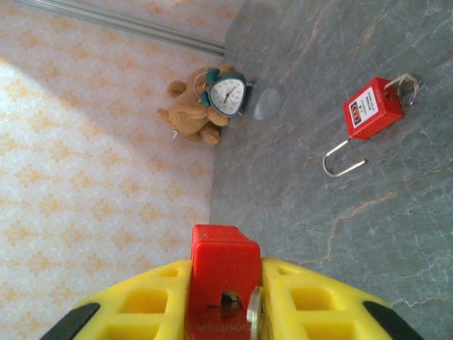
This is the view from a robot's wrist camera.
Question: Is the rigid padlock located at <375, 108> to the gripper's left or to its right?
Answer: right

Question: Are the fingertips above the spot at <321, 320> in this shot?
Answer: yes

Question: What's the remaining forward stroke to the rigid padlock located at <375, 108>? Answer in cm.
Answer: about 16.7 cm

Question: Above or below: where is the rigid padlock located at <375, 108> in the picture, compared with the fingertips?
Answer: above

